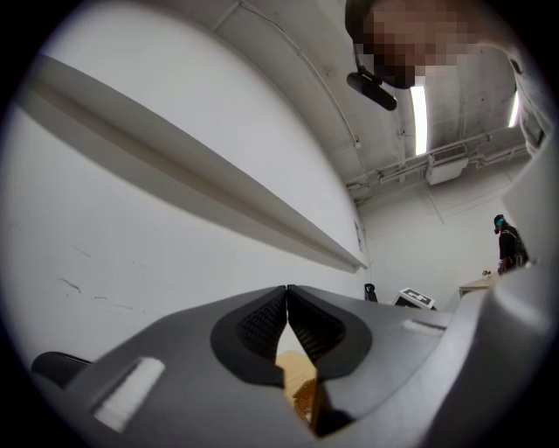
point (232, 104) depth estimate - 48.9 cm.
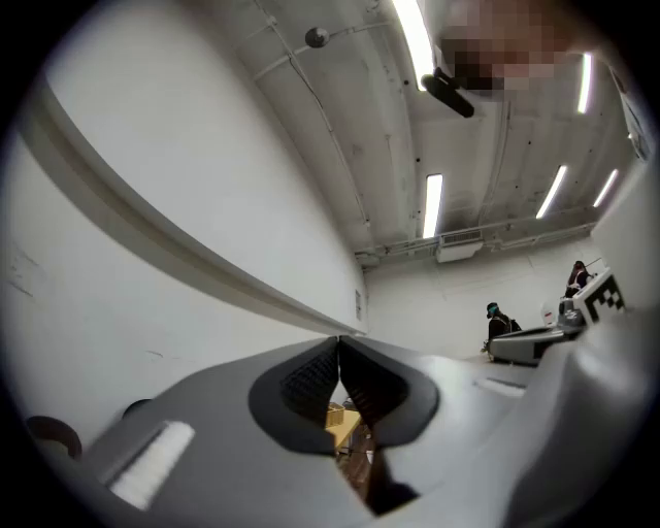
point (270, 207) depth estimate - 104.1 cm.
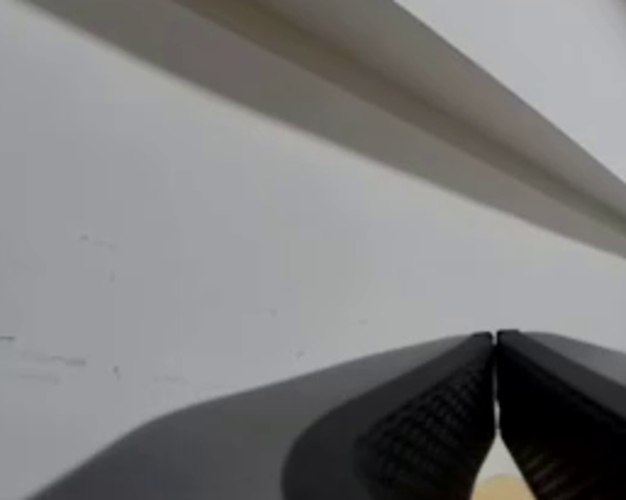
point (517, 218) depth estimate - 76.7 cm.
